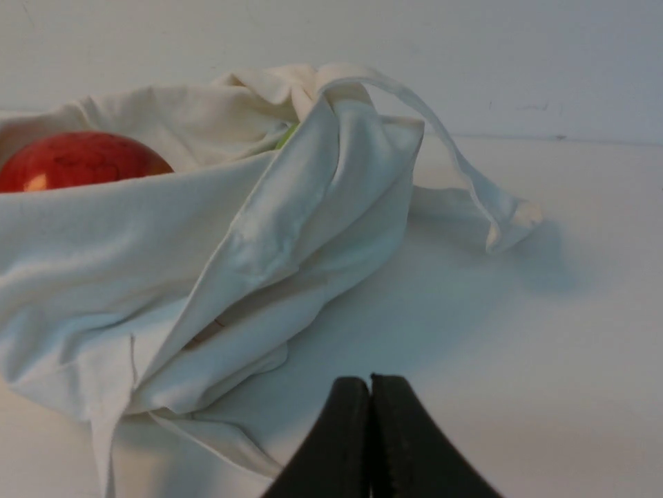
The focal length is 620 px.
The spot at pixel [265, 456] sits 27.5 cm from the camera.
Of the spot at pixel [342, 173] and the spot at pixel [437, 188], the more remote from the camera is the spot at pixel [437, 188].
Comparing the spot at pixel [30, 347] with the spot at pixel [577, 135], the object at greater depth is the spot at pixel [577, 135].
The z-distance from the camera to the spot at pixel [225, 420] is 29.3 cm.
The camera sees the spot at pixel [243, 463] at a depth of 27.0 cm.
